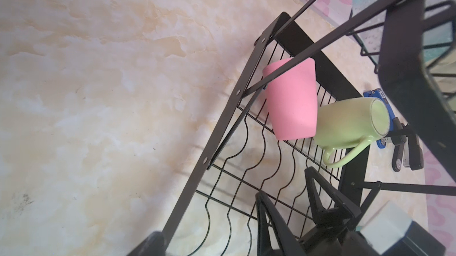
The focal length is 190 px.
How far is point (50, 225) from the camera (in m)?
0.195
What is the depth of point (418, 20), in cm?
8.9
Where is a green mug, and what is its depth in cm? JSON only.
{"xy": [351, 120], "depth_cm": 30.2}
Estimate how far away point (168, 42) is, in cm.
27.6
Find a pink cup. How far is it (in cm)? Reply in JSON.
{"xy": [292, 106], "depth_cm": 26.4}
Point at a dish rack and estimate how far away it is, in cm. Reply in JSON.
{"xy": [246, 163], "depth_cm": 31.5}
